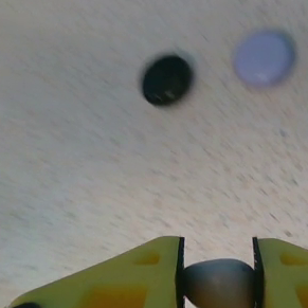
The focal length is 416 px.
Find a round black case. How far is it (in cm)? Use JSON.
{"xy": [165, 79], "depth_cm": 35.9}
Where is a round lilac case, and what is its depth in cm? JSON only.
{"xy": [263, 57], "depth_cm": 33.0}
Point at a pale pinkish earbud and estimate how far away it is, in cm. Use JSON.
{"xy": [222, 293], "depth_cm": 8.5}
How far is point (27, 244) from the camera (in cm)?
37.4
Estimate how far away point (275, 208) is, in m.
0.301
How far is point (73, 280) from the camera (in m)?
0.070
